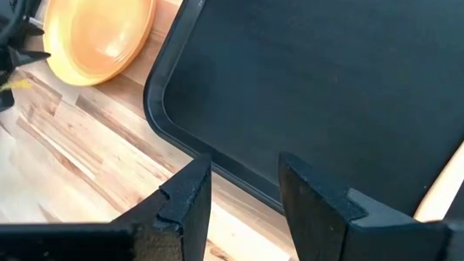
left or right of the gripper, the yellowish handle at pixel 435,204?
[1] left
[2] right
[2] right

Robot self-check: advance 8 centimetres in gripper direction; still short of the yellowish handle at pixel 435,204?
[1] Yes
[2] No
[1] Yes

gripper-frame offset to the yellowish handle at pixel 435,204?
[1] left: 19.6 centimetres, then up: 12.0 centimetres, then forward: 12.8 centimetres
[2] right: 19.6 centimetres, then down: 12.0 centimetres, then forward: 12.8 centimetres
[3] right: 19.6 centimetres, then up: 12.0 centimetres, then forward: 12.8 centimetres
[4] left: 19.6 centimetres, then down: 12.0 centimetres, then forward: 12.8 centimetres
[2] right: 19.6 centimetres, then down: 12.0 centimetres, then forward: 12.8 centimetres

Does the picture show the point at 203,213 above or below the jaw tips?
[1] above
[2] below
[2] below

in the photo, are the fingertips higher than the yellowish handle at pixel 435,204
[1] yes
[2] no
[1] yes

